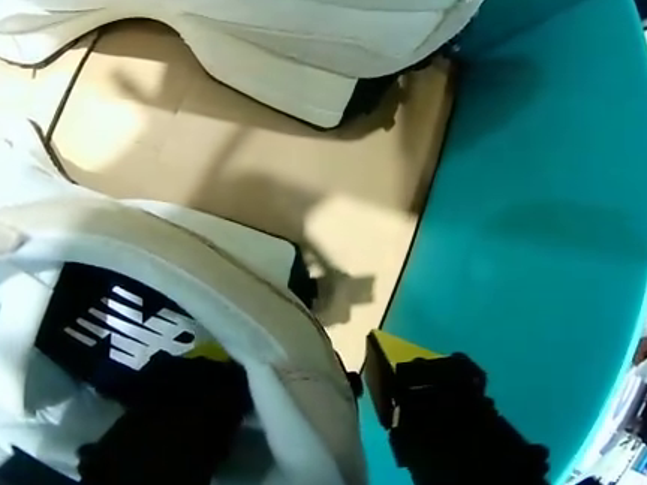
(1) Tell me the distance from the viewpoint to the spot at (559, 165).
Solution: 9.5 cm.
(2) Identify the one closer to the camera: the spot at (137, 60) or the spot at (548, 246).
Solution: The spot at (548, 246).
(3) How much distance lies between the spot at (363, 139) and the spot at (559, 66), point to point?
Solution: 11.1 cm.
(4) Which sits in front relative to the camera, the spot at (364, 92) or the spot at (363, 139)?
Solution: The spot at (364, 92).
(5) Need depth of the spot at (559, 66) from the camera.
Solution: 9.7 cm.
(6) How much distance separates the camera from the spot at (351, 175)?
Solution: 16.3 cm.
(7) Distance between the spot at (364, 92) and the spot at (548, 246) please
Solution: 9.8 cm.
(8) Roughly how far is the spot at (137, 60) from the spot at (351, 175) in the actual scene?
Solution: 13.1 cm.
